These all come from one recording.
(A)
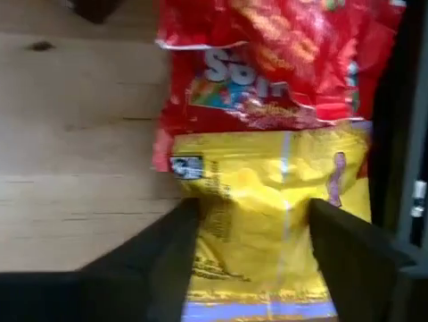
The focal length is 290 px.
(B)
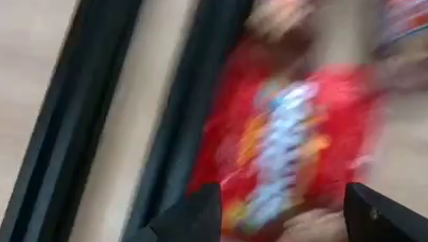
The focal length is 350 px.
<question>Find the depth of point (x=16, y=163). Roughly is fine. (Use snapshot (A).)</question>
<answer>94 millimeters</answer>
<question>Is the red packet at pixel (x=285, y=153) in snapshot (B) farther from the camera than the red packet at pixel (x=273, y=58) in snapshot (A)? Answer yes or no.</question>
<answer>yes</answer>
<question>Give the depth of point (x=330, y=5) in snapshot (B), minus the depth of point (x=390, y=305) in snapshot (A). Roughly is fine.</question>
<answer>93 millimeters</answer>
